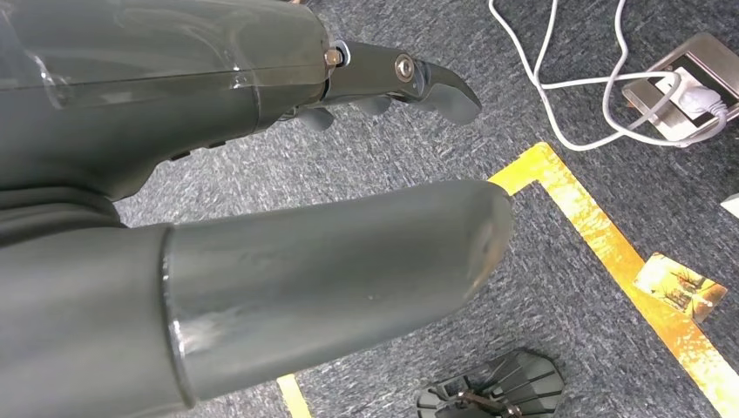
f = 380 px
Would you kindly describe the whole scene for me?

Large dark grey robot fingers reach in from the left over a speckled grey carpet marked with yellow tape. A white cable is plugged in at the upper right, and a small picture card lies by the tape on the right. At the bottom there is a dark, ribbed object that is only partly in view.

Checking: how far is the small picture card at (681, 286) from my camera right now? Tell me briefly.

I'd say 25.4 inches.

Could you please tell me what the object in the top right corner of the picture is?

It is a metal-framed floor power outlet with a white plug and cable.

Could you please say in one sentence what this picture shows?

A dark grey robotic hand is held over a carpeted floor, with tape, a cable and a few other items visible around it.

